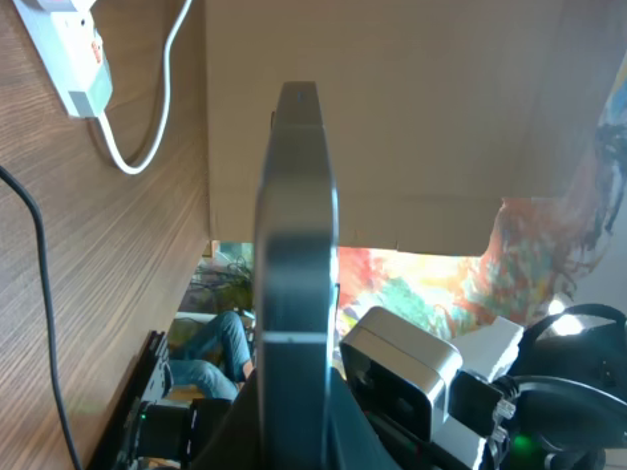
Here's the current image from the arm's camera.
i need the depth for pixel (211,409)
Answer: 52.1 centimetres
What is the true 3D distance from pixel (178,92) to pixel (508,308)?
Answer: 293.8 centimetres
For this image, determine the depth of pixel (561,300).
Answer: 306.6 centimetres
